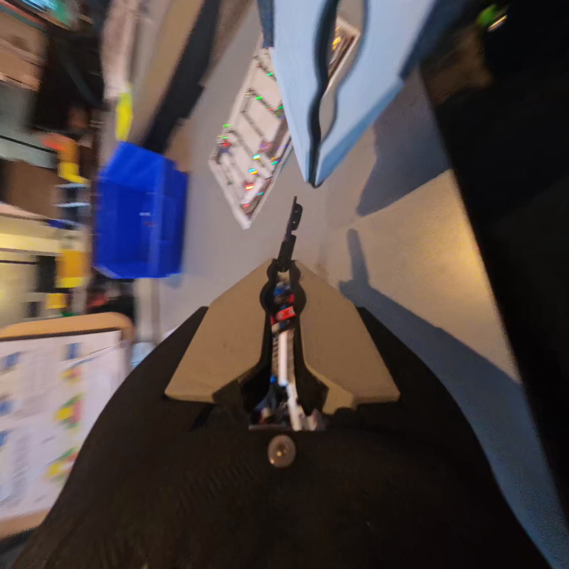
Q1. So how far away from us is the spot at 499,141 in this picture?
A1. 12.8 cm

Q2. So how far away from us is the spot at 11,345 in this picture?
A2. 44.6 cm

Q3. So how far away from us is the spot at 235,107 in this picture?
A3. 32.0 cm

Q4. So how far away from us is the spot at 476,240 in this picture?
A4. 13.3 cm

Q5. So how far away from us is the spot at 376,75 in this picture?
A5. 9.9 cm

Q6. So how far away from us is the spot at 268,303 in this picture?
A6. 10.2 cm

